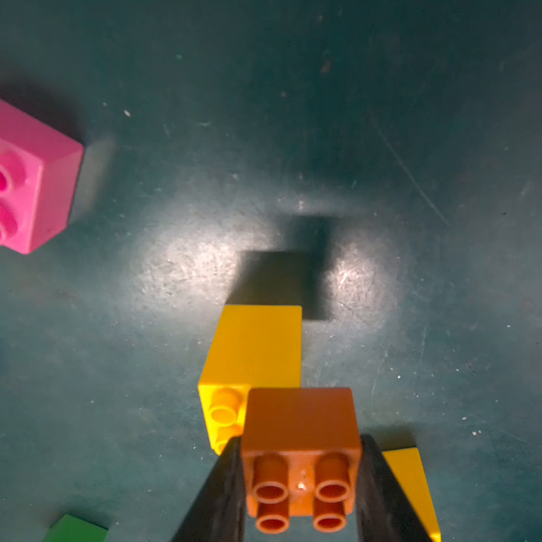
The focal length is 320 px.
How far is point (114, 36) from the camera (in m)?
0.091
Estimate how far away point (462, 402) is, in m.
0.159
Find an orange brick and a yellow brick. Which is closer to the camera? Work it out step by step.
Orange brick: at (302, 442), depth ≈ 8.4 cm
Yellow brick: at (254, 354), depth ≈ 11.0 cm
Compare the depths: 8.4 < 11.0
Closer: orange brick
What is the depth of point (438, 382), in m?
0.153
